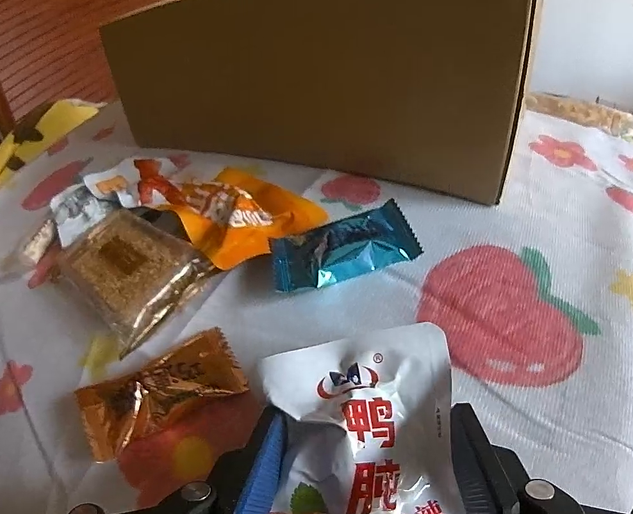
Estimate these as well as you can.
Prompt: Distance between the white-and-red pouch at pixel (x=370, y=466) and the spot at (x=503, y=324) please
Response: 8.8cm

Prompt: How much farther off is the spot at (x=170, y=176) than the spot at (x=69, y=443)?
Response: 14.2cm

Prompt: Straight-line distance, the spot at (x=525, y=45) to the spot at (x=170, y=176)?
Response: 23.7cm

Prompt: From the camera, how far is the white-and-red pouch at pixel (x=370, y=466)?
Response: 9.4cm

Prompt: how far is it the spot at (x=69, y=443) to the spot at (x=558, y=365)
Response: 20.4cm

